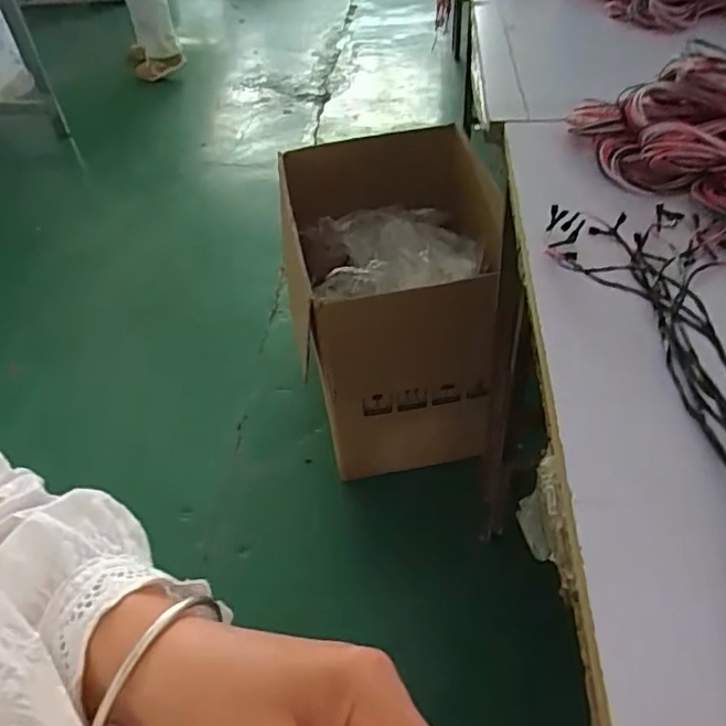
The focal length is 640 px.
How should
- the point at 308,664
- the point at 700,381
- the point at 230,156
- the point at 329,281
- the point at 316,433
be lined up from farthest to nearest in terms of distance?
1. the point at 230,156
2. the point at 316,433
3. the point at 329,281
4. the point at 700,381
5. the point at 308,664

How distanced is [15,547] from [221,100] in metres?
2.602

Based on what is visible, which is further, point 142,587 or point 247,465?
point 247,465

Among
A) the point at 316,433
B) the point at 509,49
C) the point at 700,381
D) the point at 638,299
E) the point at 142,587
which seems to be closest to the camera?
the point at 142,587

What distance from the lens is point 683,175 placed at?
1.853 ft

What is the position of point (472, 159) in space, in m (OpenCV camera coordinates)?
(0.231, -0.429, 1.346)

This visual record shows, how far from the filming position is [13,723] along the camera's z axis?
0.189m

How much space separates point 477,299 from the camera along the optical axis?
0.938 m

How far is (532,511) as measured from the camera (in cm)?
43.0

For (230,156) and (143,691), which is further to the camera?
(230,156)

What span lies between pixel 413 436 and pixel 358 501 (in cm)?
21.9

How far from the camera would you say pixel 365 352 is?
1005 mm

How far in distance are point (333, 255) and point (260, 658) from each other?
117.6 cm

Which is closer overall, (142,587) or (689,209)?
(142,587)

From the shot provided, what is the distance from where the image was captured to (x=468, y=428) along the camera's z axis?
49.24 inches

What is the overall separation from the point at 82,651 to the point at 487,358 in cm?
84.7

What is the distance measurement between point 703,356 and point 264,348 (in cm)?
137.1

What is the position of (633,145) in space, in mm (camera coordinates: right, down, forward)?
(245, -197, 579)

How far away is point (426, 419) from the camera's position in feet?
3.981

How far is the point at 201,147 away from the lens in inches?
96.73

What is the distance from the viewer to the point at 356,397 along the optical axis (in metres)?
1.098

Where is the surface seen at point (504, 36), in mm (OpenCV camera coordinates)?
(206, -474, 931)

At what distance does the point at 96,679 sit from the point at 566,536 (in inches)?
9.94
